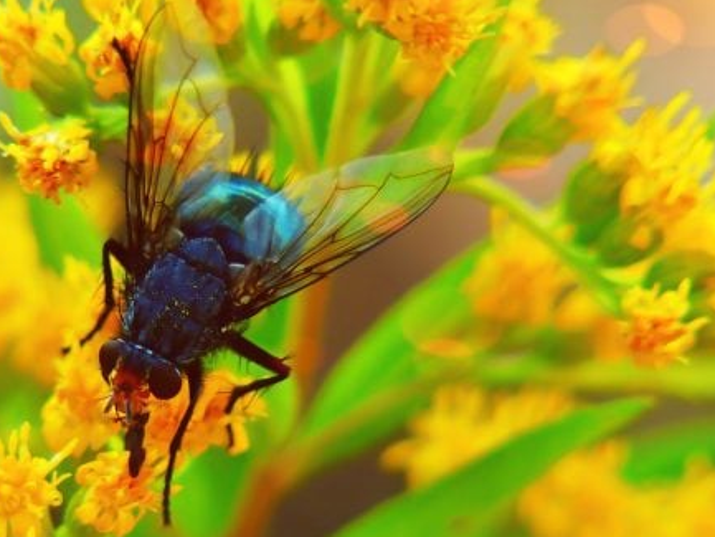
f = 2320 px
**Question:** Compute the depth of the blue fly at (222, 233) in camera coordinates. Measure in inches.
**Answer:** 2.6

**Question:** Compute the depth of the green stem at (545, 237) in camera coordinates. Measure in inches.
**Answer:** 2.5

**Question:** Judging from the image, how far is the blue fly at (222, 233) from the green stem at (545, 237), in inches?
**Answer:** 0.4

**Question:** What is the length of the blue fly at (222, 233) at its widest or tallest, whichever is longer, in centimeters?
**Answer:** 1.3

